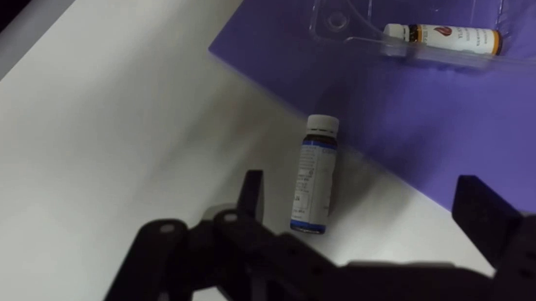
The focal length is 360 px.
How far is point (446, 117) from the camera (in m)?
0.26
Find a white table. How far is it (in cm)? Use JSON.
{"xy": [102, 129], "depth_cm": 25.3}
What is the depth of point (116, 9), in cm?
26.5
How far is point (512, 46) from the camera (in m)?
0.27
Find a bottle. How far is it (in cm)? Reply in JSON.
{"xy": [314, 178], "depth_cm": 23.3}
